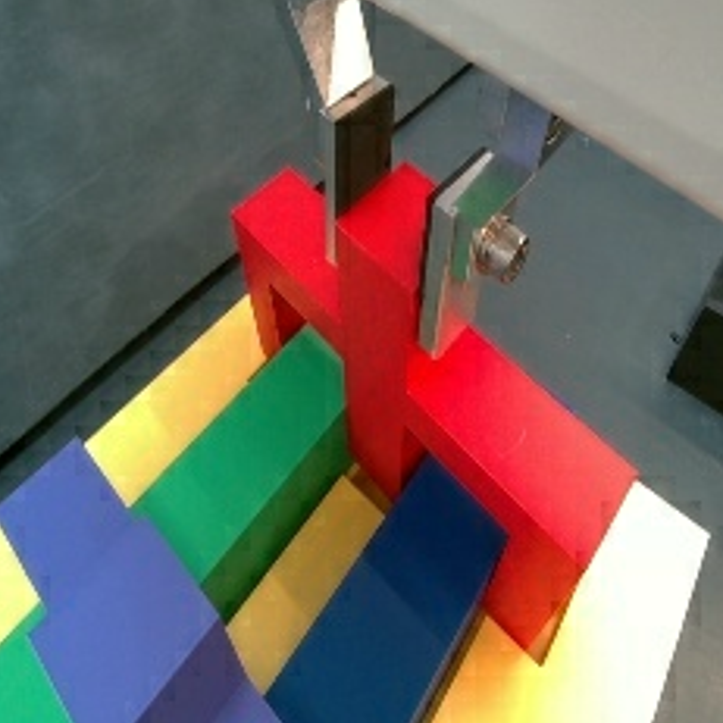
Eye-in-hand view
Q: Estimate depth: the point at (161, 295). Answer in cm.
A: Estimated at 33 cm.
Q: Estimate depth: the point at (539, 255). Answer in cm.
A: Estimated at 37 cm.
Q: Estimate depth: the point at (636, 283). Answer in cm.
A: Estimated at 36 cm.
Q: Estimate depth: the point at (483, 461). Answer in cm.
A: Estimated at 14 cm.
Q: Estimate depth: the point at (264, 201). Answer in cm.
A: Estimated at 19 cm.
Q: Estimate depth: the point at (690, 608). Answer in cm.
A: Estimated at 23 cm.
